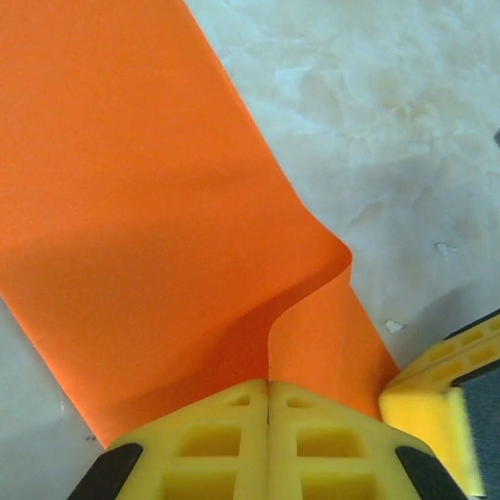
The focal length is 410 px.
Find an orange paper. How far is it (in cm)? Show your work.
Pixel: (116, 192)
Edge pixels: (8, 306), (262, 138)
Size in pixels = sqrt((262 - 8)^2 + (306 - 138)^2) = 305 px
Real size: about 9.7 cm
Distance = focal length * real size / size in pixels = 410 * 9.7 / 305 = 13.0 cm
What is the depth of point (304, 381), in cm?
13.6
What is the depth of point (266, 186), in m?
0.146
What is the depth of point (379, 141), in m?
0.184
